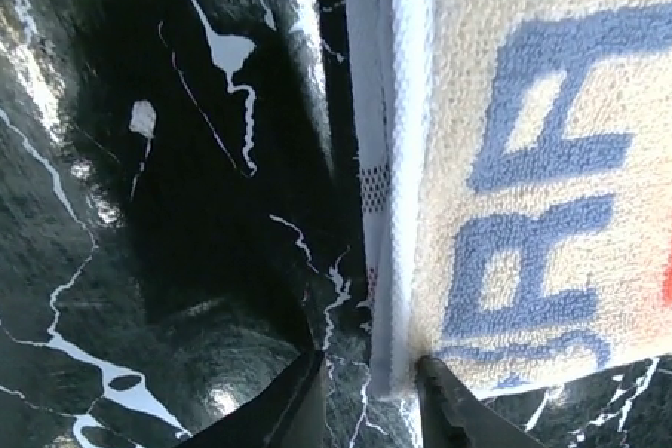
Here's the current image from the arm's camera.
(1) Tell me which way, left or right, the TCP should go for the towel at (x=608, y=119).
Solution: right
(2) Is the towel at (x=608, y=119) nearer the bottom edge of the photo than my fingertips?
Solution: no
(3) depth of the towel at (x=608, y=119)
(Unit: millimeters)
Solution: 120 mm
